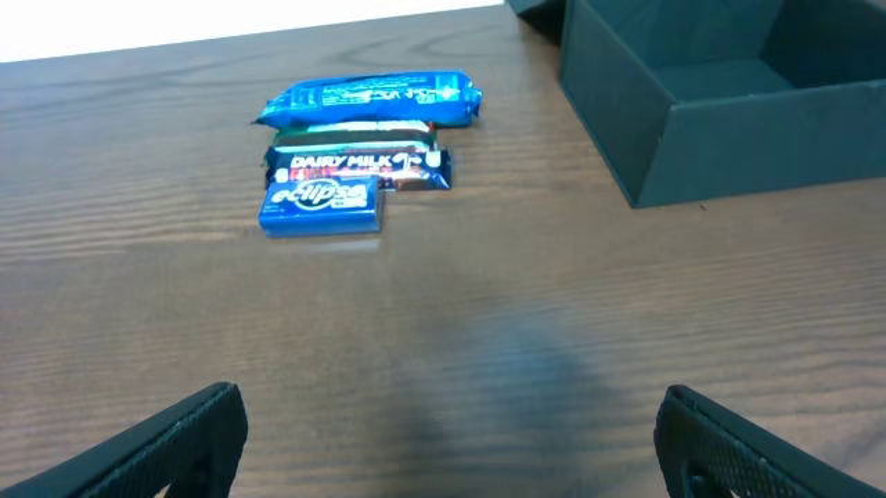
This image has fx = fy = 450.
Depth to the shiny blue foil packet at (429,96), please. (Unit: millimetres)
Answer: 352
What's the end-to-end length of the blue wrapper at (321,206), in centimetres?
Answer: 8.1
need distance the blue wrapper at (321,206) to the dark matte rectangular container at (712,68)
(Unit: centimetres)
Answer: 37.8
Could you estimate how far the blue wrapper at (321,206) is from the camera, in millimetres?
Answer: 296
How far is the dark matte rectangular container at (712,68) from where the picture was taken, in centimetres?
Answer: 41.5
